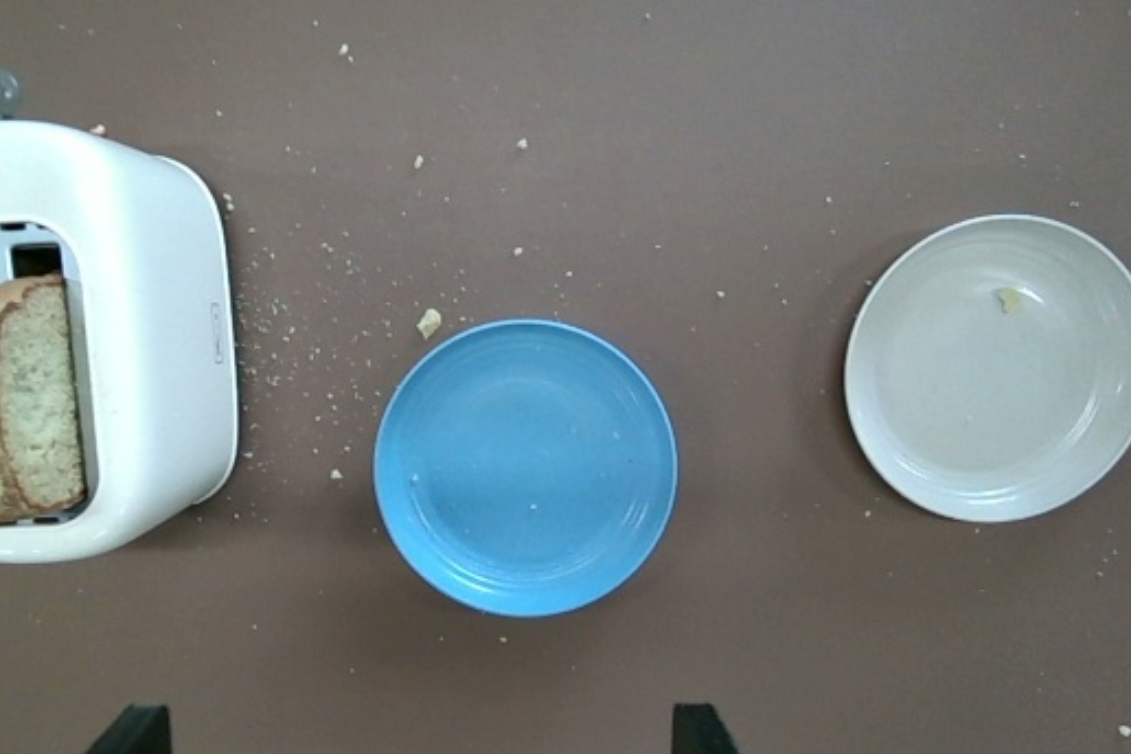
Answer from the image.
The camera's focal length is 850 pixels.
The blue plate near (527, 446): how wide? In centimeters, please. 19.6
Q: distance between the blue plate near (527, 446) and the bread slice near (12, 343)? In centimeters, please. 31.6
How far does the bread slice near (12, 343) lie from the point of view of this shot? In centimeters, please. 36.4
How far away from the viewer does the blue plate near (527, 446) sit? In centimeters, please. 57.0
